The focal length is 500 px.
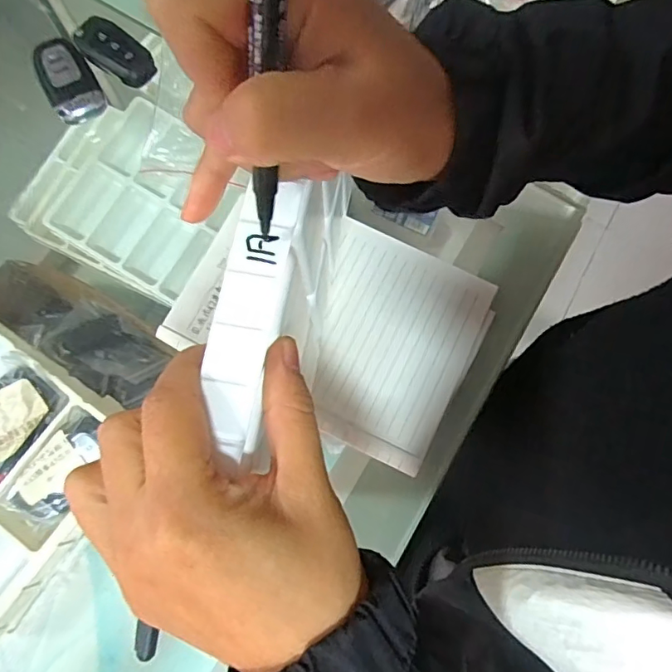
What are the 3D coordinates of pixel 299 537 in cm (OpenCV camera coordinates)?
(-1.1, 6.1, 15.4)

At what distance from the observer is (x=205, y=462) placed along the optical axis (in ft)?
0.494

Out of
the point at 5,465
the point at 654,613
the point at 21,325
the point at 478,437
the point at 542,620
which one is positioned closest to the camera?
the point at 654,613

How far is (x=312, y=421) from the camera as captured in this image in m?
0.174

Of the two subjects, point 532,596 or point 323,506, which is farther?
point 532,596

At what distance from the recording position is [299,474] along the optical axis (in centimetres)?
16.4

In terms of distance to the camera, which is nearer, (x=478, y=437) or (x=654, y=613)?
(x=654, y=613)

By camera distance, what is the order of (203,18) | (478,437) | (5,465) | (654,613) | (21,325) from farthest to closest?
1. (21,325)
2. (478,437)
3. (5,465)
4. (654,613)
5. (203,18)

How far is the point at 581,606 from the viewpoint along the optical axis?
17.0 centimetres

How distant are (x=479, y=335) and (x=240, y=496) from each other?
0.251 metres

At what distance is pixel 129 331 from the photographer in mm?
587

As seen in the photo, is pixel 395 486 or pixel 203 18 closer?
pixel 203 18

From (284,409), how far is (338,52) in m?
0.109

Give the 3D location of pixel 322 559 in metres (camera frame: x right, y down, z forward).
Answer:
(-0.004, 0.069, 0.156)

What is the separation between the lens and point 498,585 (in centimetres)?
20.6

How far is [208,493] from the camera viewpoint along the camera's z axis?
0.478 feet

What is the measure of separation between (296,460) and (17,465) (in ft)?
0.777

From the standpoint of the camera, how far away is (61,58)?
0.389 metres

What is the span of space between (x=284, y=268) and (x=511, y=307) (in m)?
0.245

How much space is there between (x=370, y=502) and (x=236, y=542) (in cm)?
20.9

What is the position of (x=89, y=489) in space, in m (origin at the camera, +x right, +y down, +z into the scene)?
(-0.082, 0.051, 0.167)

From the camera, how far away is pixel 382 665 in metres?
0.152

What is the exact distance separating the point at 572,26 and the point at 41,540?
1.245ft
